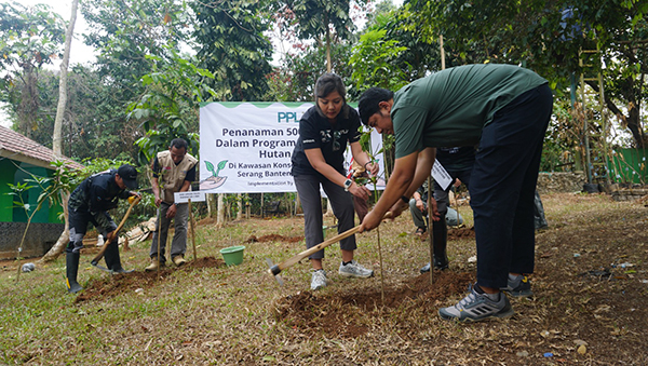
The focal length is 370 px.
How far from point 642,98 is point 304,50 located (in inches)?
518

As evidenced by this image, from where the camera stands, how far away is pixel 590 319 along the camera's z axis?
203 centimetres

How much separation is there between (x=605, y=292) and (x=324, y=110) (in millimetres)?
2280

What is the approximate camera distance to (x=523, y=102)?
6.37ft

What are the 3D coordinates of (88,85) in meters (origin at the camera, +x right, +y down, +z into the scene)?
(-10.71, -4.41, 16.97)

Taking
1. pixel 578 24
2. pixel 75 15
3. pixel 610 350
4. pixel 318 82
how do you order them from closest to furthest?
1. pixel 610 350
2. pixel 318 82
3. pixel 578 24
4. pixel 75 15

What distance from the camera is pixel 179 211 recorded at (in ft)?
16.3

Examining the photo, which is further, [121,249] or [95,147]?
[95,147]

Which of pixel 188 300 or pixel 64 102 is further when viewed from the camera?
pixel 64 102

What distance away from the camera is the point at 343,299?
263 centimetres

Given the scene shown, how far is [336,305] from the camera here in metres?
2.45

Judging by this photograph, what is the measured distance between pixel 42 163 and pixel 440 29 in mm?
9569

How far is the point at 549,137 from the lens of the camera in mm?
11812

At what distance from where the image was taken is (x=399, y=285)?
2.97m

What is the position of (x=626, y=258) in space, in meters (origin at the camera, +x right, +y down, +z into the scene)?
(2.41, 0.60, 2.98)

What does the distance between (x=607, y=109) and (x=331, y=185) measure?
41.8 feet

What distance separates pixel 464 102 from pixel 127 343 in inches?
99.6

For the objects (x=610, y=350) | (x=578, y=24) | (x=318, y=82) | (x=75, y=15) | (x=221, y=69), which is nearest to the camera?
(x=610, y=350)

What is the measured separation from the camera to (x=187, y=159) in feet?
16.3

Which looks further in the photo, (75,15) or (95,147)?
(95,147)

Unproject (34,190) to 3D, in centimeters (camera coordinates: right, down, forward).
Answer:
(-865, 23, 1115)

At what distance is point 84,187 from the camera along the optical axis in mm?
4523

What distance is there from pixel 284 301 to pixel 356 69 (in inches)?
156
